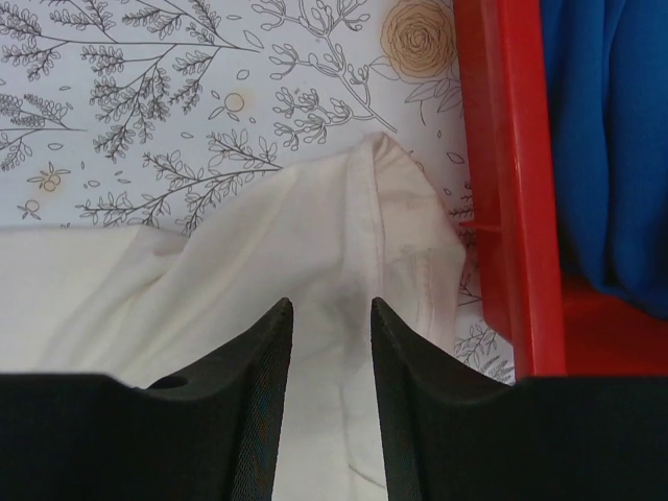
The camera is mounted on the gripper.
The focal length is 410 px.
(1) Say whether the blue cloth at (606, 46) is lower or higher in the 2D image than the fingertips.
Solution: The blue cloth at (606, 46) is higher in the 2D image.
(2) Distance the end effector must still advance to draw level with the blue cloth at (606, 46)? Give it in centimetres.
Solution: Roughly 6.9 cm.
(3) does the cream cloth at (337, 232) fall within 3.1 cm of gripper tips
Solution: Nope.
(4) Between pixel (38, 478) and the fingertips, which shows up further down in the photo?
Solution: Pixel (38, 478) is further down in the photo.
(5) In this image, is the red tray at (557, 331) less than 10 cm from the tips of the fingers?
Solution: Yep.
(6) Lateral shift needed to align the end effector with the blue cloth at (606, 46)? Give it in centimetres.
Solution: That's 9.8 cm right.
